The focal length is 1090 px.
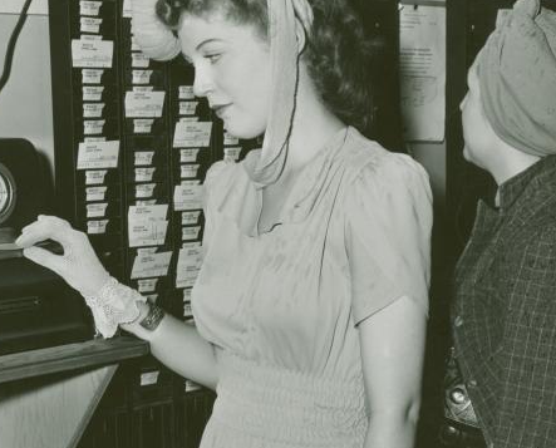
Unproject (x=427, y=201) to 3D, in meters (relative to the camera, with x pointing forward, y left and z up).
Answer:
(1.66, -0.23, 0.03)

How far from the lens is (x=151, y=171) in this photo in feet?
8.53

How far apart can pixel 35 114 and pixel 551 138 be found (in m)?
1.21

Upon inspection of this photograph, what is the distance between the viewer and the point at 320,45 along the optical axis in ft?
5.76

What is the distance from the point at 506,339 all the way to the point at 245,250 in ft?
1.46

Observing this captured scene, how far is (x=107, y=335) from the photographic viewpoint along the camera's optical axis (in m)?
2.01

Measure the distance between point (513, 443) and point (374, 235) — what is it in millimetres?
418

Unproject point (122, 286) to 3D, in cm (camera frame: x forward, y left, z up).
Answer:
(204, 29, -12)

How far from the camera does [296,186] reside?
5.69ft

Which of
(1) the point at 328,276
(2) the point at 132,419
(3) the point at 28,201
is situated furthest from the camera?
(2) the point at 132,419

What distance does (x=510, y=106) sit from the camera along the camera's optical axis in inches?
74.1

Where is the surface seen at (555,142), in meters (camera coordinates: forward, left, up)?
(1.90, -0.48, 0.14)

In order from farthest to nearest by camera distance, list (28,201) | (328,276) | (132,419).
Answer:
(132,419) → (28,201) → (328,276)

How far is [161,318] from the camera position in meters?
2.00

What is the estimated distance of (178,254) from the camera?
106 inches

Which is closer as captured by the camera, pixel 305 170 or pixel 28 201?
pixel 305 170

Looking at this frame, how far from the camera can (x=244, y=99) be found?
1.72m

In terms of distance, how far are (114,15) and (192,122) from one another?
0.34m

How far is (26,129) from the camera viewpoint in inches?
98.2

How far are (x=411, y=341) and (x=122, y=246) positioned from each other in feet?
3.77

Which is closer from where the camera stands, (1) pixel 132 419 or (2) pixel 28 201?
(2) pixel 28 201

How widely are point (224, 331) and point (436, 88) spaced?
5.95 feet
